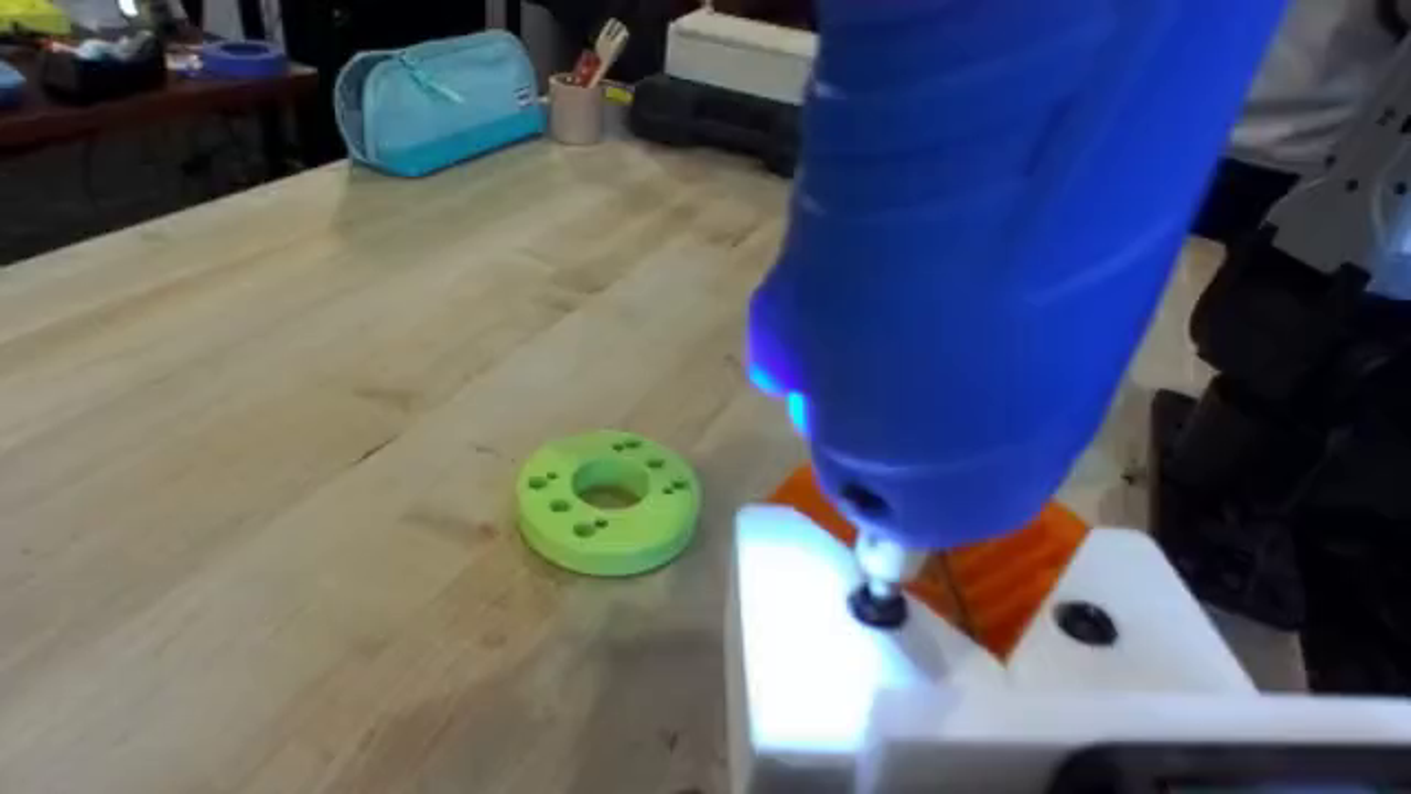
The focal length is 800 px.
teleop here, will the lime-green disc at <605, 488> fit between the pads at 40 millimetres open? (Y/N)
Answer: N
